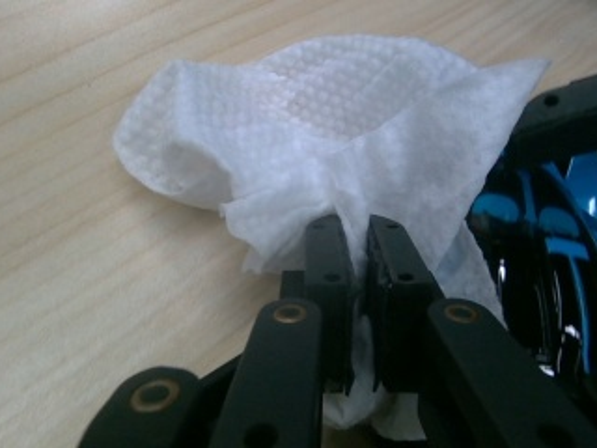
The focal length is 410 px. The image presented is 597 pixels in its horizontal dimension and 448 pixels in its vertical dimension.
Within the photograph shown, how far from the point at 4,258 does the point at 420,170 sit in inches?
3.93

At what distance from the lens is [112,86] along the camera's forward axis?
120 mm

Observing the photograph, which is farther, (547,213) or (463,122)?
(547,213)

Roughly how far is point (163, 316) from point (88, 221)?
3.2 cm

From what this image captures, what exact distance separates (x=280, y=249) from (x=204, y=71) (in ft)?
0.158

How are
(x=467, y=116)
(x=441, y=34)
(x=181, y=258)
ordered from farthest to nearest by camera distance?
(x=441, y=34) > (x=181, y=258) > (x=467, y=116)

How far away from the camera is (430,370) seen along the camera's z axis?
6.6 centimetres

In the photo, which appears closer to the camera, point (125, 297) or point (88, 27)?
point (125, 297)

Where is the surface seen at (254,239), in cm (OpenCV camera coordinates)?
(-0.9, 0.3, 8.9)

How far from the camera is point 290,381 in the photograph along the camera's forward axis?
5.0cm

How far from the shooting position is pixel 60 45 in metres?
0.121

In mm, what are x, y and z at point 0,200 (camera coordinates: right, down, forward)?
(-74, -6, 103)

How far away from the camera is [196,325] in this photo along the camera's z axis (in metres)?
0.103

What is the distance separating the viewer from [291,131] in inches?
4.06

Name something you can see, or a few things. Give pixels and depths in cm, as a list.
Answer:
- car (573, 271): 9.0 cm
- wipe (329, 131): 10.3 cm

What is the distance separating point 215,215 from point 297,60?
0.155ft

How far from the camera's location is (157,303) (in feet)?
0.337

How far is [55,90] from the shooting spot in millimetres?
116
